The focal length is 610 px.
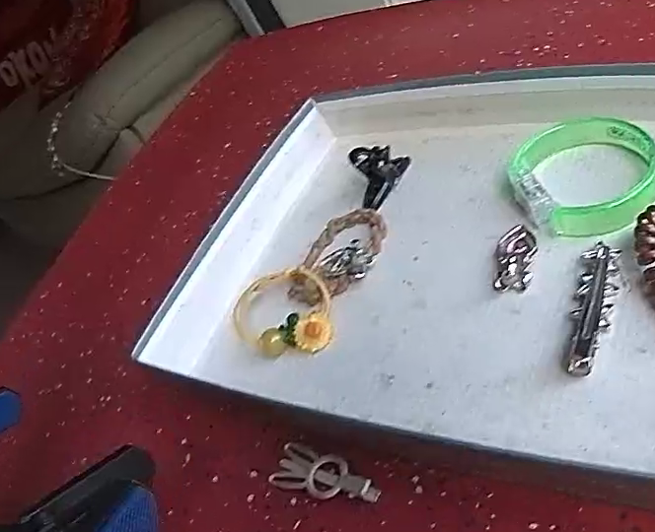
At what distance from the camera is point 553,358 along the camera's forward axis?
222 millimetres

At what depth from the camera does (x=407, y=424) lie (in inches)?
9.28

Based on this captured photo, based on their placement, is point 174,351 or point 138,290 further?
point 138,290

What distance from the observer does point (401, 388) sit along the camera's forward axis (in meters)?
0.248

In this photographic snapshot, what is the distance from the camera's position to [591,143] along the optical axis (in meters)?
0.288

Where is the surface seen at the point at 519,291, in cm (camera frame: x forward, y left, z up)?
(24.9, -8.1, -1.0)

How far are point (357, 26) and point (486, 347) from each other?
40.9cm

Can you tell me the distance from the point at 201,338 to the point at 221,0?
119.2 cm

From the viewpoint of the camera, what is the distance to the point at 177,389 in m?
0.325

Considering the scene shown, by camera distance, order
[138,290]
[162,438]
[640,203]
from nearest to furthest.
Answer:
[640,203] < [162,438] < [138,290]

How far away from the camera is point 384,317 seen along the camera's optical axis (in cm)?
28.0

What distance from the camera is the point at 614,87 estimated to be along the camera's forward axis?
0.918 feet

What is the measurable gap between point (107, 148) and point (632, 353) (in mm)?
1143

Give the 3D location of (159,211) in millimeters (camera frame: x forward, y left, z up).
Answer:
(485, 139, 46)

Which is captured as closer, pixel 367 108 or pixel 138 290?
pixel 367 108

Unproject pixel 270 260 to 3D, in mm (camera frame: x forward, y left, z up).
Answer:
(357, 33, 3)

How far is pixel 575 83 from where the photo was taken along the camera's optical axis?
0.292 meters

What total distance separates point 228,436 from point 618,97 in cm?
26.3

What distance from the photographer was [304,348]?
286 millimetres

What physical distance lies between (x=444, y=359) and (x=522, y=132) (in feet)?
0.489

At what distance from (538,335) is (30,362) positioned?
1.288 ft

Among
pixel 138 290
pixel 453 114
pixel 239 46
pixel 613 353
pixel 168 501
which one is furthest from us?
pixel 239 46

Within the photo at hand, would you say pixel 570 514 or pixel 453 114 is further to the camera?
pixel 453 114
